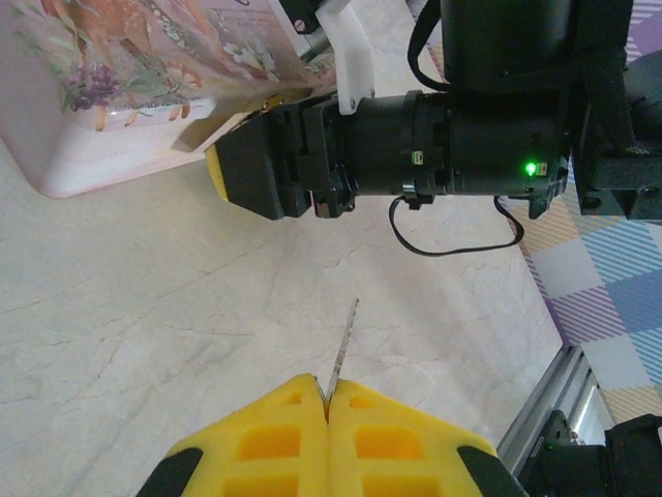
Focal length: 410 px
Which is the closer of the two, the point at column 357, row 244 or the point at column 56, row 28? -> point at column 56, row 28
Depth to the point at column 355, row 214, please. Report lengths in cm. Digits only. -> 40.2
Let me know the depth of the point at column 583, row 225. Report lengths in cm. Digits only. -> 67.8
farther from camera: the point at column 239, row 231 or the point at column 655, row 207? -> point at column 239, row 231
